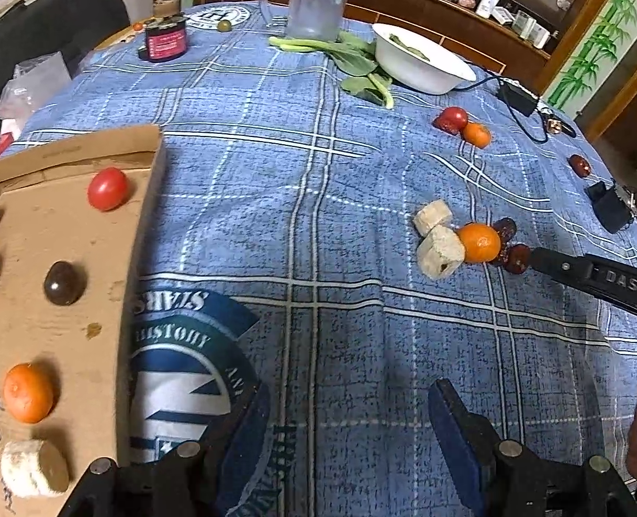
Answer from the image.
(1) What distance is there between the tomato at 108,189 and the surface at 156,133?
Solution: 5.3 centimeters
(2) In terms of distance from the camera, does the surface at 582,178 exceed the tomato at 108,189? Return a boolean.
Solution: true
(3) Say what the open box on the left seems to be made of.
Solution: It seems to be made of brown cardboard.
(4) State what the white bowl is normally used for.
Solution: It is normally used for holding or serving food.
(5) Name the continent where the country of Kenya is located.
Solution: Kenya is located in Africa.
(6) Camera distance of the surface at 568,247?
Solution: 27.2 centimeters
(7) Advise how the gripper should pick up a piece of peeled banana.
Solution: Gently, with a light squeeze.
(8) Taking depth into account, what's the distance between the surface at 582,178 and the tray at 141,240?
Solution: 57.5 centimeters
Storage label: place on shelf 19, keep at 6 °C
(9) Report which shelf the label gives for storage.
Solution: Shelf 19.
